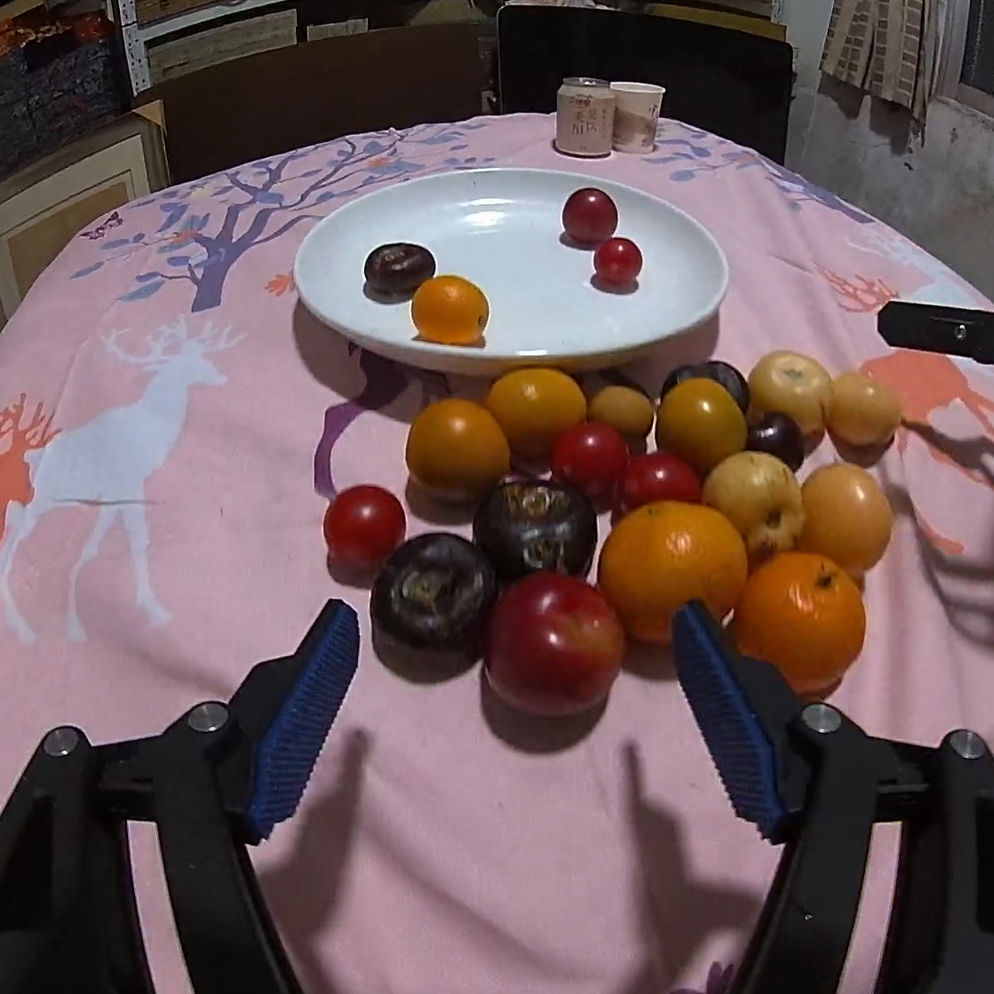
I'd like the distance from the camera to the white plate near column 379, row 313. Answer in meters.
0.290 meters
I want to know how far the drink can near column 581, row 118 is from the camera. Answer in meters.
0.505 meters
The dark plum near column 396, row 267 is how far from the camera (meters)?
0.289 meters
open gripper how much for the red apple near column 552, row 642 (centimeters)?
3.7 centimeters
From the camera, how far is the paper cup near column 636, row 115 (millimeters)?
524 millimeters
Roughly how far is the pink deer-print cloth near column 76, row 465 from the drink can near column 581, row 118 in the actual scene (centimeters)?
56.5 centimeters
